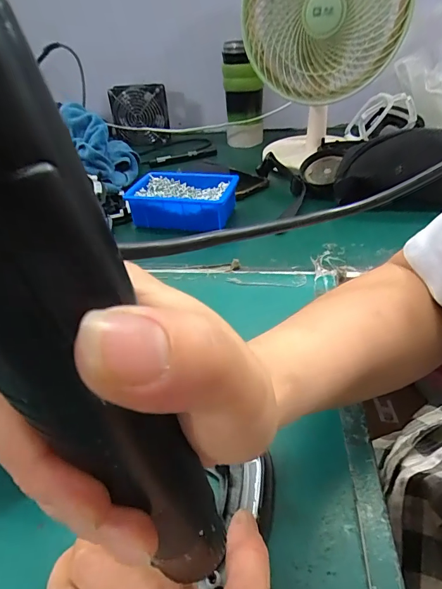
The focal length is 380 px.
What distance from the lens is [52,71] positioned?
81.5cm

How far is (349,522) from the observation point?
0.738 ft

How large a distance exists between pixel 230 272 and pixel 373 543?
0.969 ft

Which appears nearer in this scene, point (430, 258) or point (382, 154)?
point (430, 258)

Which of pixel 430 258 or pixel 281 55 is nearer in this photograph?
pixel 430 258

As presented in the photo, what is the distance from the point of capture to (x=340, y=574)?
20.5 cm

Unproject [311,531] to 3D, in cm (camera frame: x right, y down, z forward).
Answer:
(5.3, 14.0, 22.3)

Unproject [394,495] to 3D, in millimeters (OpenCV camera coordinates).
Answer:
(159, 184, 344)

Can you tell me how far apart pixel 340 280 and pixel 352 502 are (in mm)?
243

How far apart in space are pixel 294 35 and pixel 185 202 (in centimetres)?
29.6

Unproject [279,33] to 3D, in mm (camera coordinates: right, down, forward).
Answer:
(85, -380, 548)

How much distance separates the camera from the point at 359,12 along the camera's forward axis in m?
0.515

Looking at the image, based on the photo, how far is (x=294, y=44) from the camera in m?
0.550

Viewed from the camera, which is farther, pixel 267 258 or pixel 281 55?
pixel 281 55

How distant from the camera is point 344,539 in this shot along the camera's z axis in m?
0.218

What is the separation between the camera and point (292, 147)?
0.735 metres

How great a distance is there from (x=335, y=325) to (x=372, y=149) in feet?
1.387

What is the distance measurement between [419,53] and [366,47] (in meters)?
0.219

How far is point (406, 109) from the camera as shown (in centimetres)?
68.7

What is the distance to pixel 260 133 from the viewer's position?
0.830 m

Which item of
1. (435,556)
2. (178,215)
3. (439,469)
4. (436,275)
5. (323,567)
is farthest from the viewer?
(178,215)

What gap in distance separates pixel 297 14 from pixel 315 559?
0.634m

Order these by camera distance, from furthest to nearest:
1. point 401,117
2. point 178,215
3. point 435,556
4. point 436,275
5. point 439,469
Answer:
point 401,117 > point 178,215 > point 439,469 > point 435,556 > point 436,275
